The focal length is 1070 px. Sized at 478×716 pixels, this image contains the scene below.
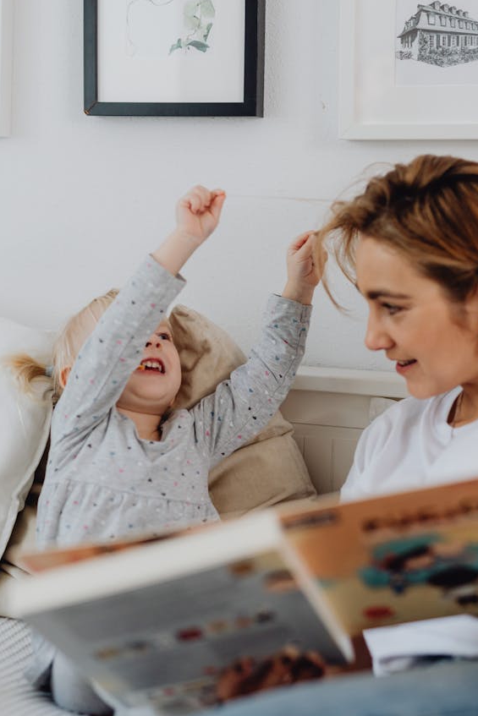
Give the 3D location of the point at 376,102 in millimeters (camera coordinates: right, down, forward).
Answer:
(203, -376, 1575)

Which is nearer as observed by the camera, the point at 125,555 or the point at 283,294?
the point at 125,555

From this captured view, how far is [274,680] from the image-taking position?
866mm

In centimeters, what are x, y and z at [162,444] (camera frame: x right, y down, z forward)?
(-10, 12, 144)

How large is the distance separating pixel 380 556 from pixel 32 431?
869mm

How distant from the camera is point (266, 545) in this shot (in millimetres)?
678

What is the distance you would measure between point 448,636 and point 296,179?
0.86 meters

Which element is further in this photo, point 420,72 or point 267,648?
point 420,72

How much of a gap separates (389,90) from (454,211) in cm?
55

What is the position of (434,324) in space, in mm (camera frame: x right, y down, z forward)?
(198, -34, 1089)

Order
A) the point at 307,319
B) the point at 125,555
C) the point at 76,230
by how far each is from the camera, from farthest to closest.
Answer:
the point at 76,230
the point at 307,319
the point at 125,555

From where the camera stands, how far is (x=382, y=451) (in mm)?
1218

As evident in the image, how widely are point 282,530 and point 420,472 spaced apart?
0.47 m

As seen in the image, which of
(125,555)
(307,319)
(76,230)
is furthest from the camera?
(76,230)

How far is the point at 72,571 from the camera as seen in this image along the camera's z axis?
0.71 metres

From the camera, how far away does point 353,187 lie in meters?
1.66

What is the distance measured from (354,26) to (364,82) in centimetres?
8

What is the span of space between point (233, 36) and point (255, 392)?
0.56 m

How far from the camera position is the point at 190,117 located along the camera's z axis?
168 cm

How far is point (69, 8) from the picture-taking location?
69.2 inches

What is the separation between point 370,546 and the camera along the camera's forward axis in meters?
0.76

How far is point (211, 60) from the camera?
1650mm

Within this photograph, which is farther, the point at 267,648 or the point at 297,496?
the point at 297,496
